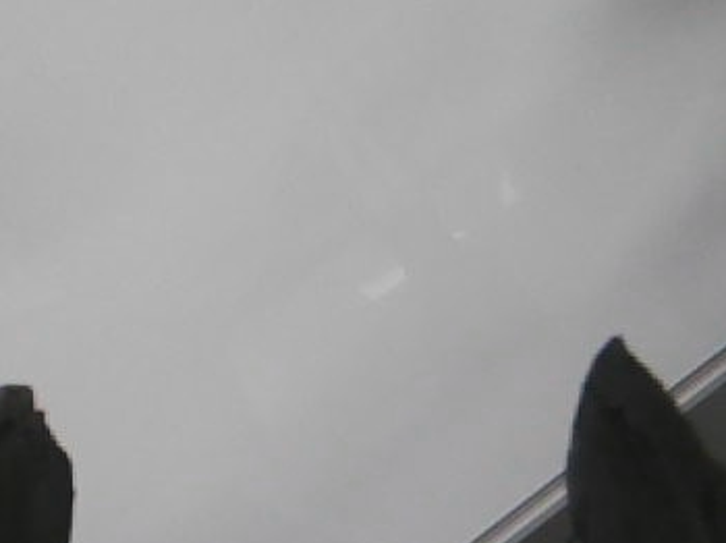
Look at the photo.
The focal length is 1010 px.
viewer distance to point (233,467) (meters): 0.39
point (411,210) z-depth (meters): 0.38
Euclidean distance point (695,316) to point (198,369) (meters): 0.24
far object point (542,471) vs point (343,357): point (542,471)
